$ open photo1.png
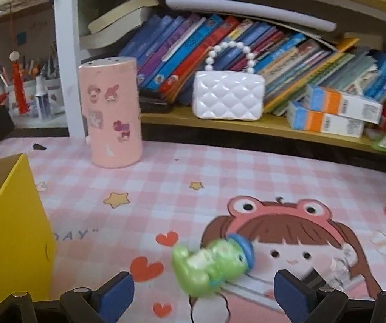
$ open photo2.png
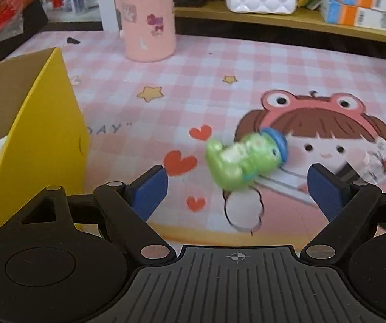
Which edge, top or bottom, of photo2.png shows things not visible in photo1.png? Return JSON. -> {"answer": "bottom"}
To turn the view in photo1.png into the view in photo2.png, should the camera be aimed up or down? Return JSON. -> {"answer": "down"}
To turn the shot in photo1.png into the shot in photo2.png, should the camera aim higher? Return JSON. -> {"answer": "no"}
